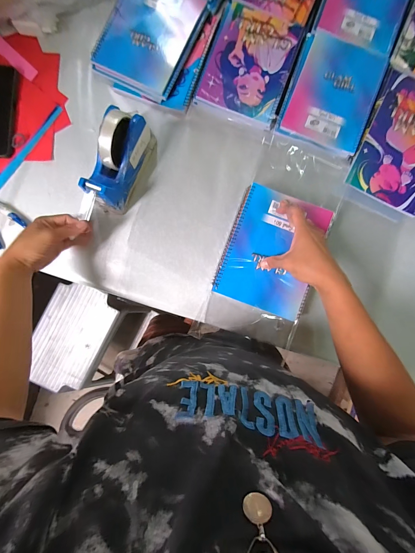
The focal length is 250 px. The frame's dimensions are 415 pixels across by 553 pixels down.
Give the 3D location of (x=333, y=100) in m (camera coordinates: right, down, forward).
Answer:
(0.236, -0.330, 0.467)

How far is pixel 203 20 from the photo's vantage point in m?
0.474

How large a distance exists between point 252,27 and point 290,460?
2.182ft

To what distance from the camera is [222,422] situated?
20.0 centimetres

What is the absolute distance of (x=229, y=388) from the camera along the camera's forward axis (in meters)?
0.251

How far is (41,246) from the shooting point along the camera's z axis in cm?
37.3

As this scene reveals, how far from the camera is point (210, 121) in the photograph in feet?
1.570

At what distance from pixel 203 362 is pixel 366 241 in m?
0.393

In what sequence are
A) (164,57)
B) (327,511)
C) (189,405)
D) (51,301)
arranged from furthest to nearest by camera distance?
(51,301) → (164,57) → (189,405) → (327,511)

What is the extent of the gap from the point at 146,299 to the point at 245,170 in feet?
1.020

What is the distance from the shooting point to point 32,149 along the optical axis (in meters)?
0.480

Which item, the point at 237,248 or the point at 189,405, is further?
the point at 237,248

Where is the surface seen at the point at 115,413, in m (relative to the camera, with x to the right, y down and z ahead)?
(-0.090, 0.136, 0.247)

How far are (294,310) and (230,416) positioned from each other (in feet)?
0.824

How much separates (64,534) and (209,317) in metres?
0.350

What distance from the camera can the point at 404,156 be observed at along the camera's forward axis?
46.4 cm

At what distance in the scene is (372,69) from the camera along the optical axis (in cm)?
47.0

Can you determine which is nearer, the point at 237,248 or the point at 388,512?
the point at 388,512

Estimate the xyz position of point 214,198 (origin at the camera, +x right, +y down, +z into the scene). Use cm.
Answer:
(1.3, -15.0, 48.0)

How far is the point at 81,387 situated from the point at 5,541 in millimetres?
873

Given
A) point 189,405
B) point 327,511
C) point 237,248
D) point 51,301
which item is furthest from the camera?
point 51,301

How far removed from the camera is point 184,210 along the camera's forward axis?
480 millimetres

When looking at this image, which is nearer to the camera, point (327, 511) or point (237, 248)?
point (327, 511)
